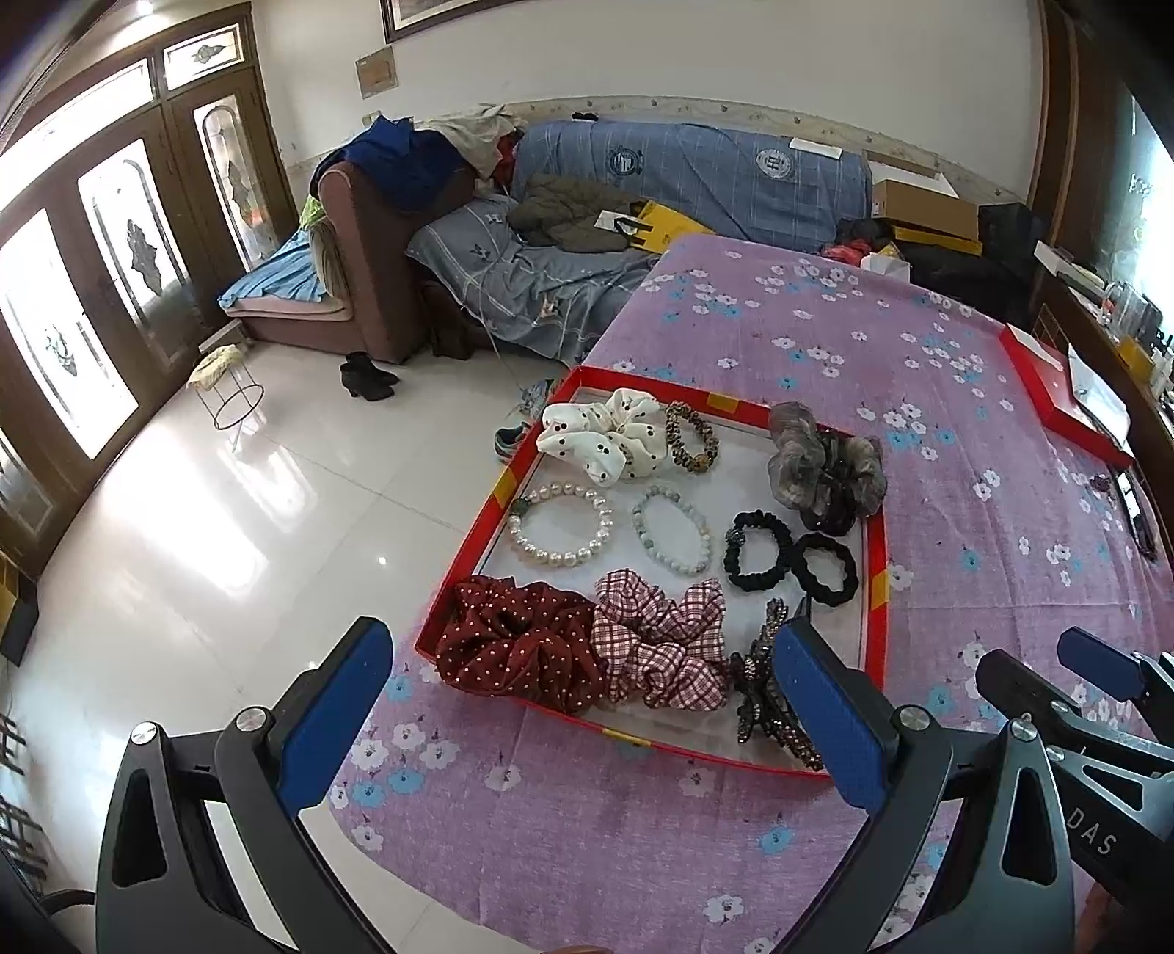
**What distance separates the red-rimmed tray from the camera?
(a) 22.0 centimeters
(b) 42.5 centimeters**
a

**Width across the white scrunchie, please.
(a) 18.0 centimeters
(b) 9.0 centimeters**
b

